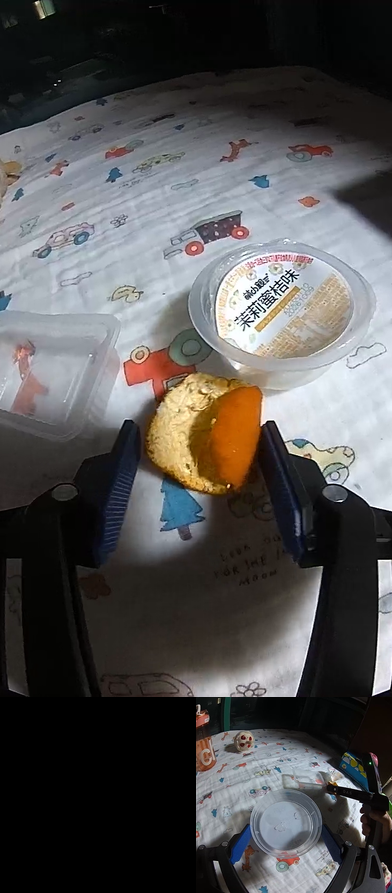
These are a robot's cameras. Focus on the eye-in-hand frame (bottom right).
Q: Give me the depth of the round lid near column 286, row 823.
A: 12.3 cm
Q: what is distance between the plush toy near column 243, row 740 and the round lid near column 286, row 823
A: 32.3 cm
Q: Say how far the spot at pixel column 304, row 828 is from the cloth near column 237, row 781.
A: 20.1 cm
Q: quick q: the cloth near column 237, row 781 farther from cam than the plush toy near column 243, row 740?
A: No
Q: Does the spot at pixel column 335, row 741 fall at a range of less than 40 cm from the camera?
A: No
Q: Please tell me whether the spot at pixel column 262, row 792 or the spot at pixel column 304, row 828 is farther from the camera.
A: The spot at pixel column 262, row 792
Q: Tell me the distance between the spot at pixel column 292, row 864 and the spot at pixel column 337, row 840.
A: 10.3 cm
